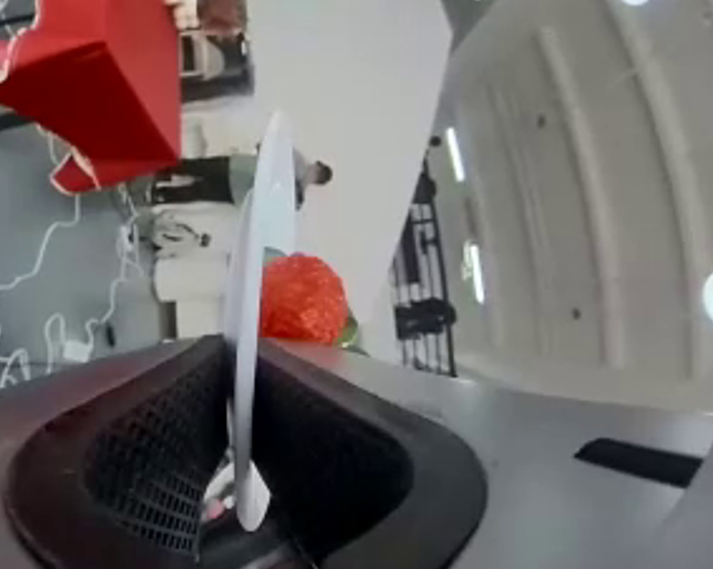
Hey, which is nearer the camera, point (127, 124) or point (429, 275)? Answer: Point (127, 124)
what is distance of point (39, 139) to the camera
Roughly is fine. Answer: 1.1 m
please estimate depth for point (550, 11)
Roughly is fine. Answer: 4.8 m
Could you estimate how far point (207, 242) is from the camera? Roughly is fine. Answer: 3.4 m
